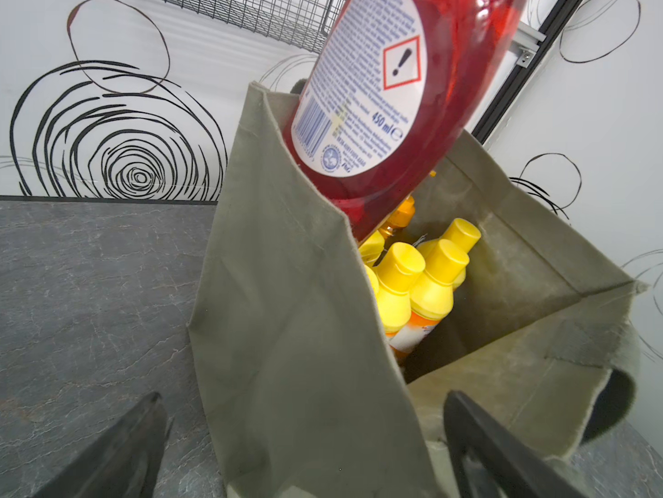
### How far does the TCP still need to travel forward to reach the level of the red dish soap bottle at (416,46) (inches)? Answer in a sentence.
For the fingertips to be even with the red dish soap bottle at (416,46), the arm must advance 3.1 in.

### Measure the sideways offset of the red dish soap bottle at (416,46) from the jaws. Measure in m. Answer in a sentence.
The lateral move that lines the hand up with the red dish soap bottle at (416,46) is 0.046 m right.

